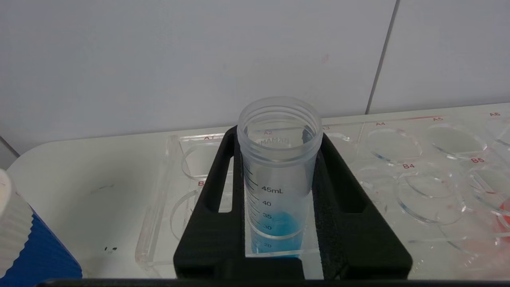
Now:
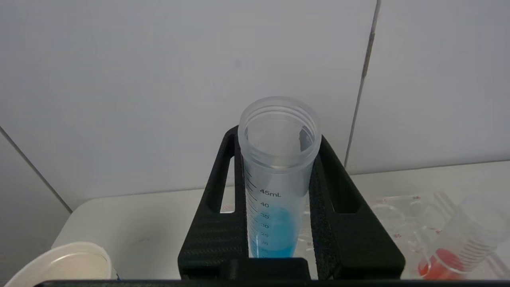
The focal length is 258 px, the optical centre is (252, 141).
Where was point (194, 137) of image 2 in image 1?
[169, 52]
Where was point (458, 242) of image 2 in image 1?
out of view
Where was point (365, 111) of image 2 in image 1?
[402, 15]
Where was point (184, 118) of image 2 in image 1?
[153, 21]
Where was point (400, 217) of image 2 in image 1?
[441, 160]
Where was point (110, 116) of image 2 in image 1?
[50, 16]
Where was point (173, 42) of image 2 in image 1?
out of view
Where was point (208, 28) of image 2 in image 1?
out of view
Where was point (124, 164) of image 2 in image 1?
[81, 93]
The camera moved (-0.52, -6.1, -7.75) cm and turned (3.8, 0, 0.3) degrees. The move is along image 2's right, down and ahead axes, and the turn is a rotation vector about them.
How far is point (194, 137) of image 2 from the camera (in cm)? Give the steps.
Same point in image 1: (169, 52)
Lens distortion: small
Corrected for the turn = (169, 52) rotated by (-3.8, 0, -0.3) degrees = (170, 71)
Disparity in y = 71 - 137 = -66 px
Pixels from centre = 71 - 141 = -70 px
Depth = (focal length × move down - pixels from centre × move ahead) / disparity = (258 × (-6.1) - (-70) × (-7.75)) / (-66) = (-1573.8 - 542.5) / (-66) = -2116.3 / (-66) = 32.1 cm
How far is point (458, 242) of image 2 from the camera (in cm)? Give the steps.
Same point in image 1: out of view, so can't triangulate
Depth by eye ≈ 20.4 cm
